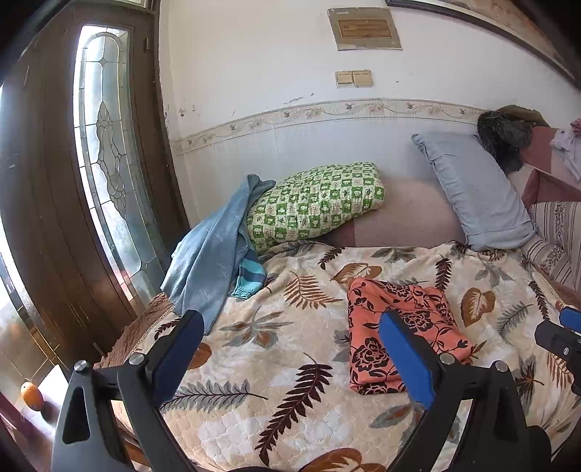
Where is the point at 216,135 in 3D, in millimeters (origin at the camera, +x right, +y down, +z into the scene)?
(-403, -628, 1063)

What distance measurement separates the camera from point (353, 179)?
731 millimetres

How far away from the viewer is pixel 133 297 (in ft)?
2.82

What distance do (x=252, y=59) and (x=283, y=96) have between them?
294 millimetres

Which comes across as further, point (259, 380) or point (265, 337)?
point (265, 337)

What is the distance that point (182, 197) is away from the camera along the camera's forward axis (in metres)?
1.20

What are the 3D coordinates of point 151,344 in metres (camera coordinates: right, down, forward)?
(-0.347, 0.237, 0.448)

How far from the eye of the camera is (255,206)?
0.79m

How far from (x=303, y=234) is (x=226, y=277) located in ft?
0.95

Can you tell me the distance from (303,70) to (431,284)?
1.05 metres

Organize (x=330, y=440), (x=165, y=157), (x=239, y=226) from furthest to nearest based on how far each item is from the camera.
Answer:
(x=165, y=157) > (x=239, y=226) > (x=330, y=440)

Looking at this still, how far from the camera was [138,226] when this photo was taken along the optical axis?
0.91 m

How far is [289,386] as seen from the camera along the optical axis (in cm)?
34.3

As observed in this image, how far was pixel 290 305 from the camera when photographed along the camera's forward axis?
1.834ft

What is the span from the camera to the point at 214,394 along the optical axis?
33.3 cm

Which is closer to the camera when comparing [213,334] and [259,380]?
[259,380]

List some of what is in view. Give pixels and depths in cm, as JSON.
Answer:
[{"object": "garment", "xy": [370, 326], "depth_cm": 38.8}]

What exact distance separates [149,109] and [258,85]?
2.007 ft
